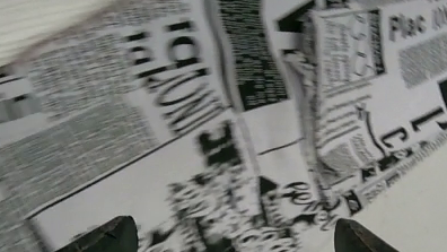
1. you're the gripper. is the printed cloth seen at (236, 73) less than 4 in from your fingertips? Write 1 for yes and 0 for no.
0
